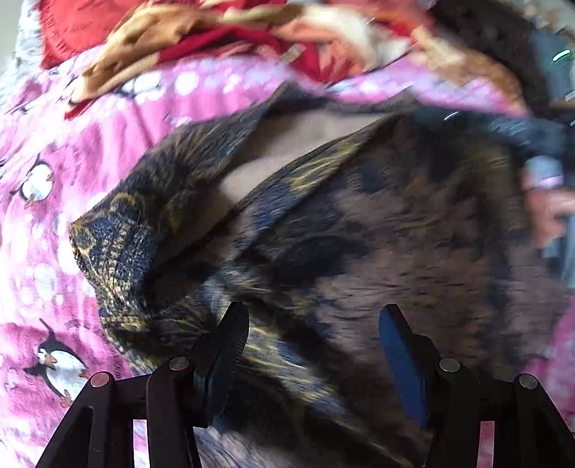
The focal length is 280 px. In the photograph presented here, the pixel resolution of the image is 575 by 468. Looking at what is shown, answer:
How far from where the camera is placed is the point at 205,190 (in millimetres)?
150

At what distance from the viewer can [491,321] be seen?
179 millimetres

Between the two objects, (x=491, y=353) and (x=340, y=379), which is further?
(x=491, y=353)

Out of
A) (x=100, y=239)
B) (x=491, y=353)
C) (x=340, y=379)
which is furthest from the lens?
(x=491, y=353)

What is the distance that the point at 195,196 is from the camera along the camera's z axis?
0.475 ft

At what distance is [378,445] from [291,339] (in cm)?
9.0

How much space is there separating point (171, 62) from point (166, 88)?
0.030 m

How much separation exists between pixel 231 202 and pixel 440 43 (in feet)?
1.821

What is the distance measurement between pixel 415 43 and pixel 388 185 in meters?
0.337

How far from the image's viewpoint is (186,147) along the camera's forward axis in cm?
15.2

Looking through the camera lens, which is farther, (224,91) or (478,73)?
(478,73)

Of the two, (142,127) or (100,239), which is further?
(142,127)

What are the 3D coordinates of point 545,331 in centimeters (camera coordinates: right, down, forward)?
(26.1, 9.9, 18.6)

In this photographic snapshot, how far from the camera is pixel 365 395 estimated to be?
0.145 metres

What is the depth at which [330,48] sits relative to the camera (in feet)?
0.787

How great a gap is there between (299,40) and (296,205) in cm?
20.0

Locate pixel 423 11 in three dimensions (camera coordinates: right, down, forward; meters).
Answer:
(0.406, -0.712, 0.610)

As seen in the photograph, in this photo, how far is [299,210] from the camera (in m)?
0.164

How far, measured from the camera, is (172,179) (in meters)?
0.140

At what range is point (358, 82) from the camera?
26.3 centimetres

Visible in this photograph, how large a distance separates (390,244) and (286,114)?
4.44 inches

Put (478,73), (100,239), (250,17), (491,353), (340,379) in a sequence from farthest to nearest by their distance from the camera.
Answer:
(478,73)
(250,17)
(491,353)
(340,379)
(100,239)

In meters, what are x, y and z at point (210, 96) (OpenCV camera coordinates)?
(-0.063, -0.110, 0.203)
